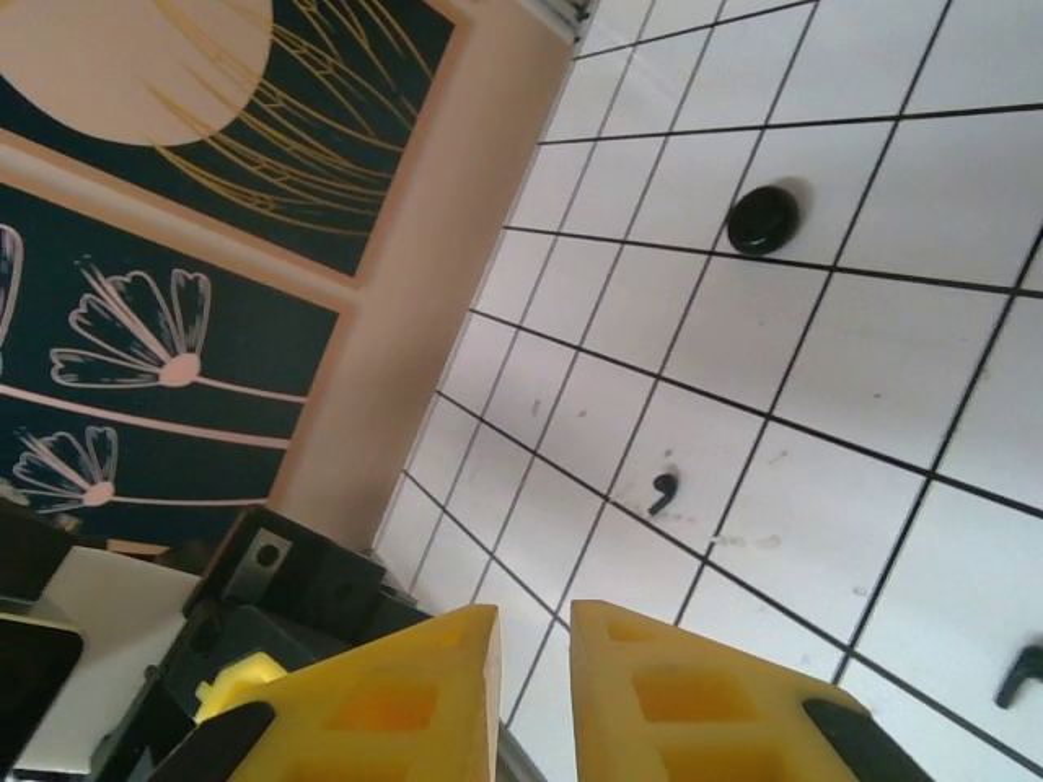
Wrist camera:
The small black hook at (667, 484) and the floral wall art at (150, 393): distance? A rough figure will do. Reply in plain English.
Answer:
About 21 in apart.
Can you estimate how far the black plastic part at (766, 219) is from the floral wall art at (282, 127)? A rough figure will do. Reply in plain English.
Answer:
I'd say 19 in.
